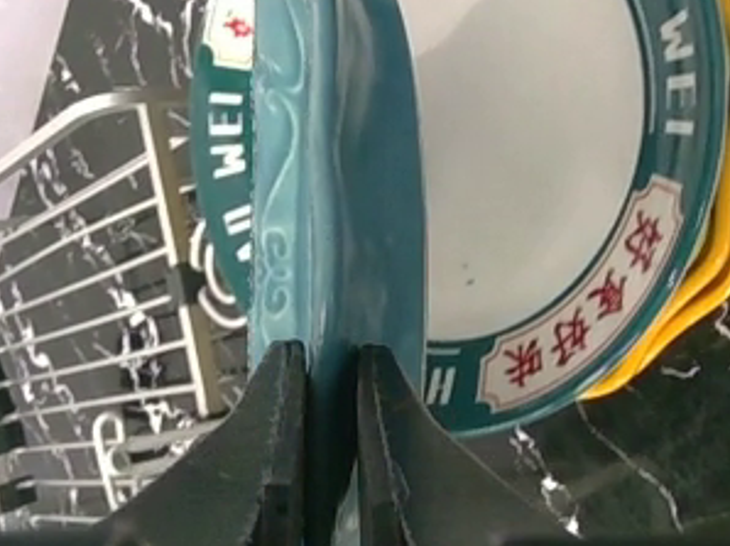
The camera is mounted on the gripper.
(1) Which one's nearer, the spot at (704, 74) or the spot at (451, 82)?
Solution: Looks like the spot at (704, 74).
(2) How far off is the spot at (618, 493) from whoever took this picture, in inches?
Solution: That's 13.7 in.
(3) Find the distance between the spot at (37, 135) and the camera. Answer in inches.
Solution: The depth is 18.2 in.
